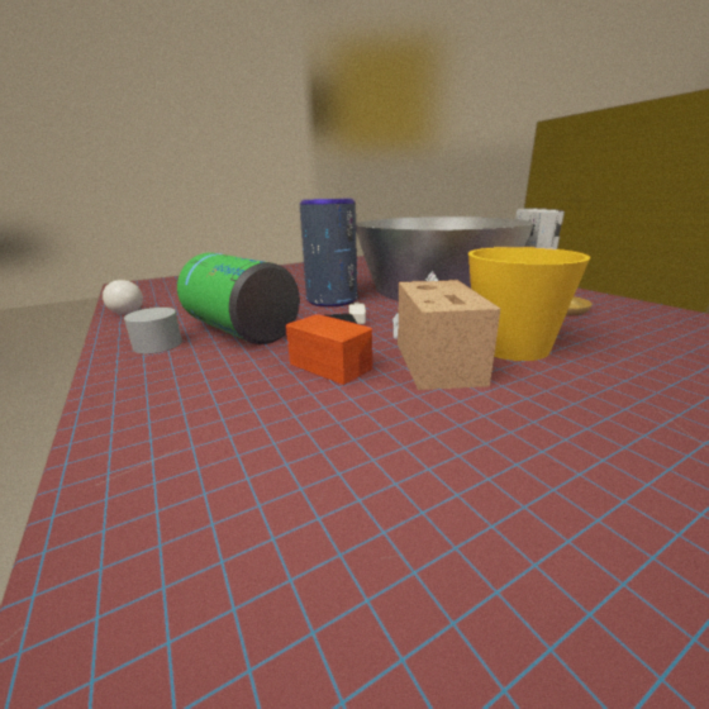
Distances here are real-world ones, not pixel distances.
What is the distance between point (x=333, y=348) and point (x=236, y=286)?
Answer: around 106 mm
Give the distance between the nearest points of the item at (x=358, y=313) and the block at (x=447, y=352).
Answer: around 63 mm
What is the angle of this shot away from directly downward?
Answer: around 67°
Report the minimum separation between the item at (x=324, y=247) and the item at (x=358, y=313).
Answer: around 27 mm
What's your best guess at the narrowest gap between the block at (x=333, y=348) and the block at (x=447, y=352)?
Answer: around 28 mm
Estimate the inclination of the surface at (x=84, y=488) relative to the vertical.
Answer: around 90°
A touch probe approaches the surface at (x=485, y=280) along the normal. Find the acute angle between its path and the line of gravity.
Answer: around 80°
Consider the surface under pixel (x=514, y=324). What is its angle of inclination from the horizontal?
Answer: around 81°
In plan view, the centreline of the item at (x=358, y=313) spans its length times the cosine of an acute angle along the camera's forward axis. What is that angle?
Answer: around 1°
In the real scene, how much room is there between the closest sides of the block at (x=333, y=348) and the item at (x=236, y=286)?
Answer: around 47 mm
